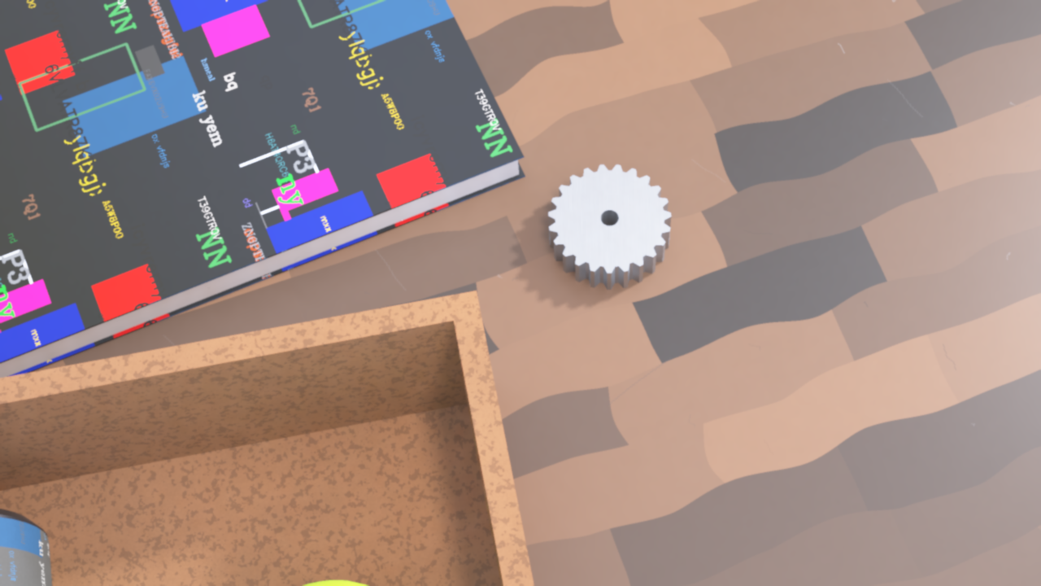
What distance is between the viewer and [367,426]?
0.667 meters

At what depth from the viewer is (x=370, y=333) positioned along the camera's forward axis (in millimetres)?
604

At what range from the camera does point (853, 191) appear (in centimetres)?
70.5

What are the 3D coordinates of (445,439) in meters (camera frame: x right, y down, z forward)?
(-0.027, 0.053, 0.664)

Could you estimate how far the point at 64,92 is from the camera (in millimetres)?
718

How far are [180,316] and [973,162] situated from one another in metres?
0.307

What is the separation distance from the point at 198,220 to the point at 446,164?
96mm

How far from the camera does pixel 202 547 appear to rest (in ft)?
2.133

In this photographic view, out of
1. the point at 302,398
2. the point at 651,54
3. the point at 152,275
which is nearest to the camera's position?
the point at 302,398

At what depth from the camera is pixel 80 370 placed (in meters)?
0.602

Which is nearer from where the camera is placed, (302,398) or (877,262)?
(302,398)

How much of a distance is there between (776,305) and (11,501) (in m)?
0.286

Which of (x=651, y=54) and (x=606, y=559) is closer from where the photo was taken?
(x=606, y=559)

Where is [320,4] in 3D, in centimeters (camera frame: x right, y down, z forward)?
(-7.9, -11.4, 73.2)

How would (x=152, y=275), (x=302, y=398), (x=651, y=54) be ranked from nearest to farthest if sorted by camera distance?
1. (x=302, y=398)
2. (x=152, y=275)
3. (x=651, y=54)

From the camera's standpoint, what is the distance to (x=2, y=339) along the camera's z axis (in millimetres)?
673

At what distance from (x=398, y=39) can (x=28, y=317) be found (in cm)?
17.7

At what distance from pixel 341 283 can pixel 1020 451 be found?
0.255m

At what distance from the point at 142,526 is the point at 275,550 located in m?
0.049

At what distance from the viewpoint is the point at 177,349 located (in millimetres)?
604

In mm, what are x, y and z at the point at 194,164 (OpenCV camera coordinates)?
(-124, -49, 702)

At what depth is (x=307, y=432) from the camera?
2.186 feet
